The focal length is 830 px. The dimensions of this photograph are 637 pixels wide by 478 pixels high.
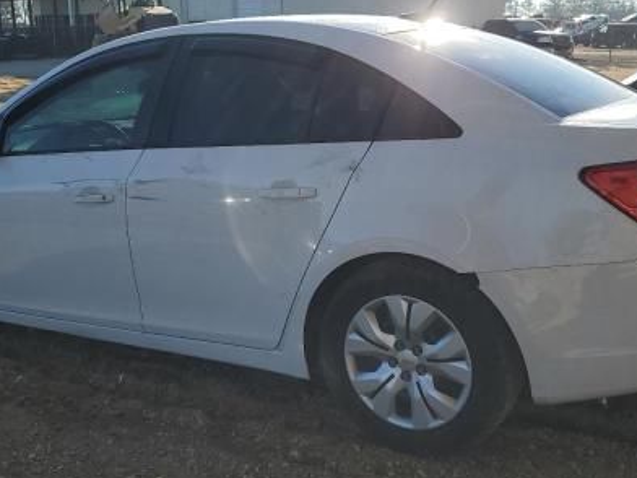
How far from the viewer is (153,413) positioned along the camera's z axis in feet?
11.9

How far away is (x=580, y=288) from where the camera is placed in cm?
278

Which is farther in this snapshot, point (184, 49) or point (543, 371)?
point (184, 49)

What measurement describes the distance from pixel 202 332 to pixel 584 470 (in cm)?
162

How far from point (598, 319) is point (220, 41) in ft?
6.32

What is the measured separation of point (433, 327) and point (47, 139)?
2.10m

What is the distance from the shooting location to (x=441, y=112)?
3.01m

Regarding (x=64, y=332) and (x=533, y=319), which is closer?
(x=533, y=319)

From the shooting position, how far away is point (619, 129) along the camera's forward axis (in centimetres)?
280

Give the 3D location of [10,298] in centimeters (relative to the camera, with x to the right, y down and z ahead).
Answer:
(-154, 30, 409)

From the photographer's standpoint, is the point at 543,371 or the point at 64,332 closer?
the point at 543,371

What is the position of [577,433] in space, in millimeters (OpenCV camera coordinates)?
(1046, 785, 3349)

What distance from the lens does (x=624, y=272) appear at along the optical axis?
8.95ft

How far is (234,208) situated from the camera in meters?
3.30

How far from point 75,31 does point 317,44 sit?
137 feet

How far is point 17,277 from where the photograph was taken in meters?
4.02

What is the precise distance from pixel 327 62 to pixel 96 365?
6.51 ft

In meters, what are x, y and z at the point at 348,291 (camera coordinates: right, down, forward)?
(0.11, 0.20, 3.12)

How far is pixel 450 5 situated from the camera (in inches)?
1302

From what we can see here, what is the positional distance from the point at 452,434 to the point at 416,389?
0.69ft

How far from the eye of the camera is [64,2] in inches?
2034
